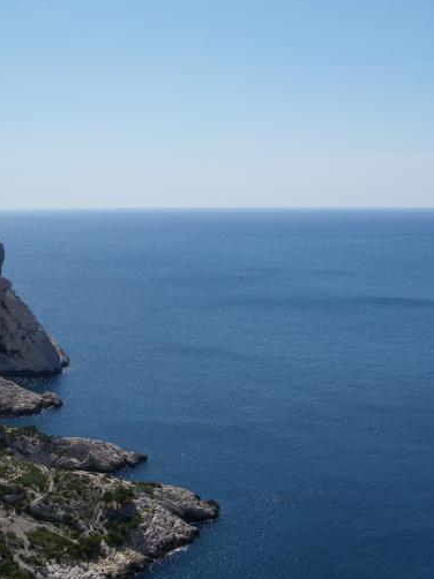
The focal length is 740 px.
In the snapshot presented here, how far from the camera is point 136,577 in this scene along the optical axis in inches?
2856

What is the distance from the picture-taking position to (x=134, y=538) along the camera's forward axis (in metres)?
76.7

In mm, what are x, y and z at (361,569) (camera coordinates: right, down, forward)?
(14250, 27708, 69586)

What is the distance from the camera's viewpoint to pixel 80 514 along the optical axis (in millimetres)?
77966

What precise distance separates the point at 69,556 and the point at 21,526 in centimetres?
567

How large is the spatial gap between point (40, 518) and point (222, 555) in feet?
61.9

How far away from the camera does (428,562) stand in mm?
69360

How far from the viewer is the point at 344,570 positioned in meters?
69.7

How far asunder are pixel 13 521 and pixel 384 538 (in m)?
37.8

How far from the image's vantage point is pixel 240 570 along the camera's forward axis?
7246 cm

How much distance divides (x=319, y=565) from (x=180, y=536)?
15.5 m

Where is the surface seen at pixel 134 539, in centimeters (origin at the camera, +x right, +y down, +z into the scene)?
(-856, 2630, 7661)

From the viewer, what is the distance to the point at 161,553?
7612cm

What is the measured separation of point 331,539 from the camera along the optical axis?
76.1 metres

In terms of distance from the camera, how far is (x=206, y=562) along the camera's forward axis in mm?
74401

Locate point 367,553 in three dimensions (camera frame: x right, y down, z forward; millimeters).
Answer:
(15410, 27144, 72401)
